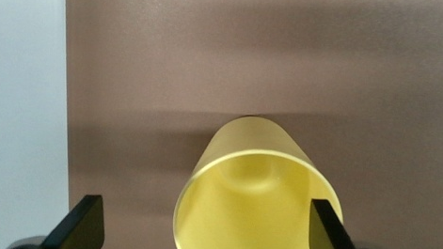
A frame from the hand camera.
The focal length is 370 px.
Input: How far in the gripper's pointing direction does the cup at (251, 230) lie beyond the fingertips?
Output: 1.9 inches.
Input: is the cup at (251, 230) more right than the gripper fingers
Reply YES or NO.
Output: YES
